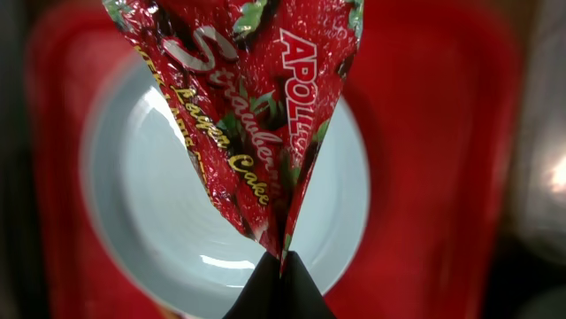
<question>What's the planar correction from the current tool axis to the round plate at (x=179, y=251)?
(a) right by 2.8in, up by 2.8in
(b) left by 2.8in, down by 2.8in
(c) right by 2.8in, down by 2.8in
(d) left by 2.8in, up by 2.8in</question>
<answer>(b) left by 2.8in, down by 2.8in</answer>
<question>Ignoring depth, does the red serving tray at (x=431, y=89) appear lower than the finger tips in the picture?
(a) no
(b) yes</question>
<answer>(a) no</answer>
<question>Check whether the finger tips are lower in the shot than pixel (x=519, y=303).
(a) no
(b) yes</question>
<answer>(a) no</answer>
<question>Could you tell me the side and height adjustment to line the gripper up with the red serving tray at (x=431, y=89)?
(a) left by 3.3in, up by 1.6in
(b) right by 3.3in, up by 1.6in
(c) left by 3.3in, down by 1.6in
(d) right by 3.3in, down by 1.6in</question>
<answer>(b) right by 3.3in, up by 1.6in</answer>
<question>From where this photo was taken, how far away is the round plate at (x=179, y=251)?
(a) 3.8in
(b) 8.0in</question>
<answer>(b) 8.0in</answer>
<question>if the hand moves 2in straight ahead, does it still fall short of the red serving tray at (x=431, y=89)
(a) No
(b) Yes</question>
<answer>(b) Yes</answer>
